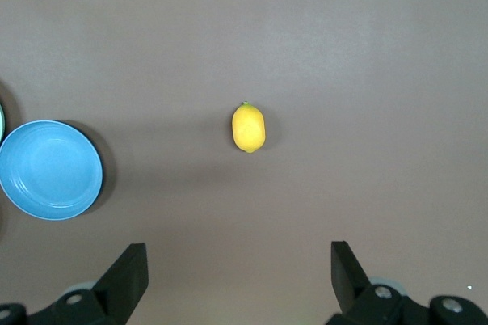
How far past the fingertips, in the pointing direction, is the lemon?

0.393m

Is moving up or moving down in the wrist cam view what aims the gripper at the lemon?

up

